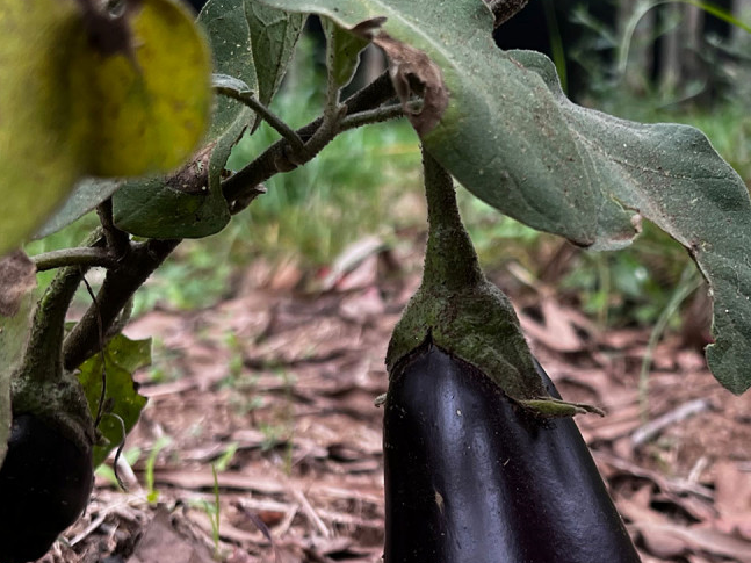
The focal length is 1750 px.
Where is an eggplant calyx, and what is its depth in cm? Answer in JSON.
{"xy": [469, 310], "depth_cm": 45.2}
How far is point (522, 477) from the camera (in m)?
0.444
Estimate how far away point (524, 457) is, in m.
0.446
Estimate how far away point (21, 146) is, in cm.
30.1
